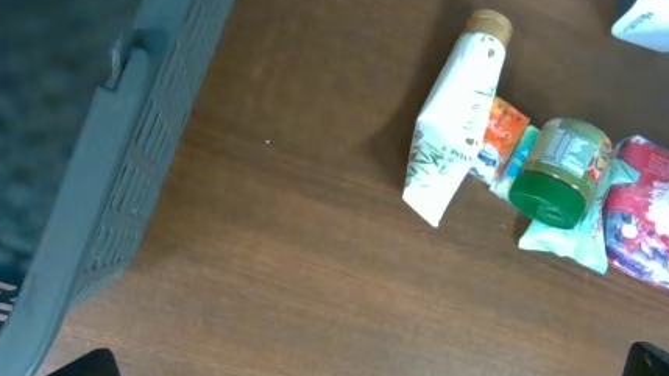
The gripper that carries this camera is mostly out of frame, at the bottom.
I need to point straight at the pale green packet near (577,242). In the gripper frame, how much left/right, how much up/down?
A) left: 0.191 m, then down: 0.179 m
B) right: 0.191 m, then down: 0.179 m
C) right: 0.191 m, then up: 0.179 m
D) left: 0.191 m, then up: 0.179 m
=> B
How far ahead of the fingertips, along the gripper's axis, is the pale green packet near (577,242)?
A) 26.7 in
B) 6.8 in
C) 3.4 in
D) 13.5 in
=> D
